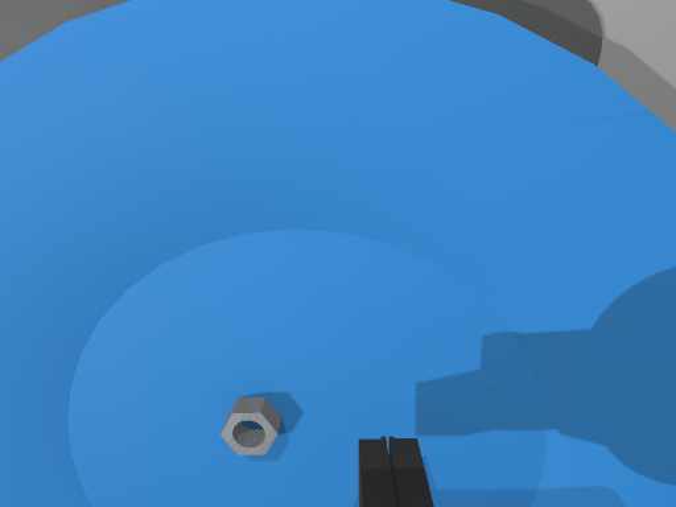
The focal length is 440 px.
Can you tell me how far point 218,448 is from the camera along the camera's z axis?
4.83 inches

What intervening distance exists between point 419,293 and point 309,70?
0.185 feet

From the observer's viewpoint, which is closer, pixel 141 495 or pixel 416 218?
pixel 416 218

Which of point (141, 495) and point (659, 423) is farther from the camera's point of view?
point (141, 495)

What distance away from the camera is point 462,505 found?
4.97 inches

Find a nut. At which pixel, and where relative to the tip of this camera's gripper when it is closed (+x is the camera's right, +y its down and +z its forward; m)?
(247, 436), offset (-0.036, -0.001, 0.014)

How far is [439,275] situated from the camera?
10.6cm

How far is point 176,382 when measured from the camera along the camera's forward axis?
4.59 inches

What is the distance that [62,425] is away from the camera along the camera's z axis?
0.121m

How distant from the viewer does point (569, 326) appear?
0.104 meters

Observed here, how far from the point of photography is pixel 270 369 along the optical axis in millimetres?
115

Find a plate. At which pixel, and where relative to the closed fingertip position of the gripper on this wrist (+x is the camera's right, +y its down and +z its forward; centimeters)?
(330,259), offset (-1.3, -4.8, 0.2)

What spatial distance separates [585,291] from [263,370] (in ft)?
0.263

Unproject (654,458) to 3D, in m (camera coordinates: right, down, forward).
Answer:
(0.080, 0.052, 0.111)

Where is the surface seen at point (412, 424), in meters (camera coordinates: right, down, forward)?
(0.020, 0.046, 0.118)

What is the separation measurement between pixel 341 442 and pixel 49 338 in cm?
8.0

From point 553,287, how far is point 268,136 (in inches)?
2.83

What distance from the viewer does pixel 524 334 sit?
109 millimetres
